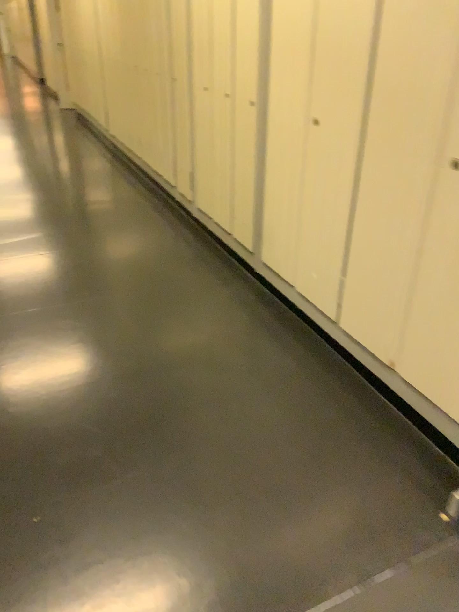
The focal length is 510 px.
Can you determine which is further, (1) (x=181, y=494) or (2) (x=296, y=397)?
(2) (x=296, y=397)

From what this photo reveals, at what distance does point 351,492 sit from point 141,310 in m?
1.44

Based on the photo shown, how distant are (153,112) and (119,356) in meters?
2.39

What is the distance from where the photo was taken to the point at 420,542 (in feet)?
4.90

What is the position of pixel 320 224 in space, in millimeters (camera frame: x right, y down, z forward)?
(385, -313, 2129)

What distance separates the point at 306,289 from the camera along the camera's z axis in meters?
2.34

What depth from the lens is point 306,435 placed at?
6.15 feet

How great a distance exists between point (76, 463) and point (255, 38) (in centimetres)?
196

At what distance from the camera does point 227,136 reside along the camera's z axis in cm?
281

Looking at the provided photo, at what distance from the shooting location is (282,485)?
1669mm

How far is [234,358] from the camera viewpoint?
2.29 metres

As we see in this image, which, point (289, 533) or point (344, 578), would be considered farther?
point (289, 533)

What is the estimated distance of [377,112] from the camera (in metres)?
1.68

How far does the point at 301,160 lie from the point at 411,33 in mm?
736

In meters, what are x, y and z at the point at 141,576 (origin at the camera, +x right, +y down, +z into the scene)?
(-0.24, 0.76, 1.39)

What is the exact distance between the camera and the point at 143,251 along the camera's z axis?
10.9 feet

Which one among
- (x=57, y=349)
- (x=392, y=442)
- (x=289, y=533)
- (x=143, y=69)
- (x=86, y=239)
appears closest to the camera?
(x=289, y=533)

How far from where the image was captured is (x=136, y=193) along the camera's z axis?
172 inches

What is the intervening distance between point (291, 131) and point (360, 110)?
480 millimetres

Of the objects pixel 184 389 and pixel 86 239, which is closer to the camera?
pixel 184 389

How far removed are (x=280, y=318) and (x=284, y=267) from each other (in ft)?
0.87

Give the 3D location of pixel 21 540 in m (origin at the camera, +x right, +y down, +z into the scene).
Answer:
(-0.60, 0.70, 1.48)

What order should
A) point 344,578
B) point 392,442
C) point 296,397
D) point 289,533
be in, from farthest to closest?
point 296,397
point 392,442
point 289,533
point 344,578
